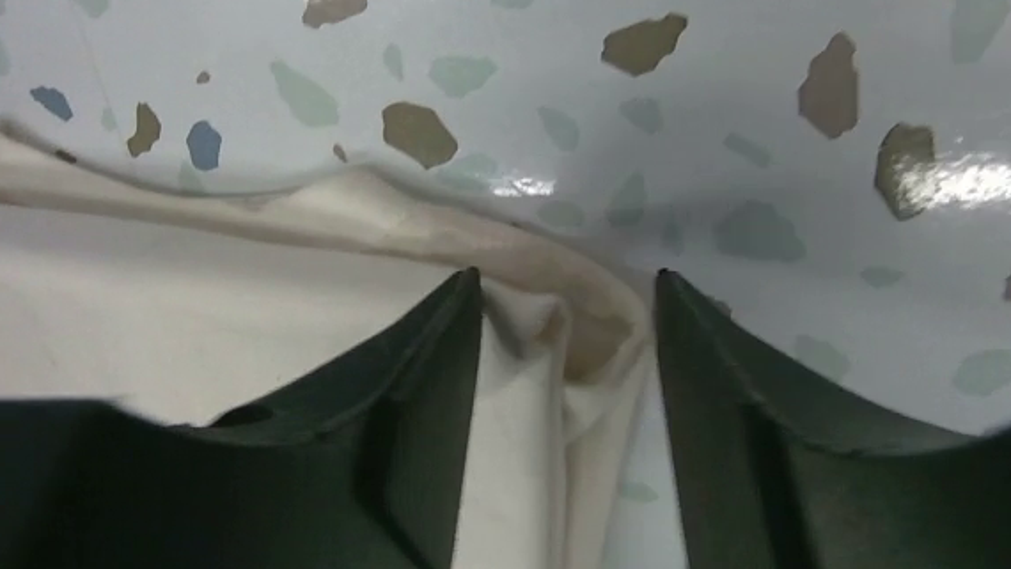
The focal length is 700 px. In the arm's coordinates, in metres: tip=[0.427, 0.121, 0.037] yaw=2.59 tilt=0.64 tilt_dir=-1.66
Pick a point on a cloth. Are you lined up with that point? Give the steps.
Cloth: pixel (178, 307)
Going straight down, the gripper lands at: (598, 248)
Offset right in the image ~ -0.107 m
Offset up in the image ~ -0.020 m
Image right, in the arm's axes = (cos(yaw), sin(yaw)) = (cos(2.59), sin(2.59)) = (-0.852, 0.524)
Image up, in the arm's axes = (-sin(yaw), cos(yaw)) = (-0.524, -0.852)
Move = offset right * image right + offset up * image up = -0.107 * (-0.852, 0.524) + (-0.020) * (-0.524, -0.852) = (0.102, -0.039) m
Target = tip + move = (0.427, 0.121) + (0.102, -0.039) = (0.529, 0.082) m
Distance to move = sqrt(0.102**2 + (-0.039)**2) = 0.109 m
Lined up (within 0.02 m)? 0.109 >= 0.02, so no
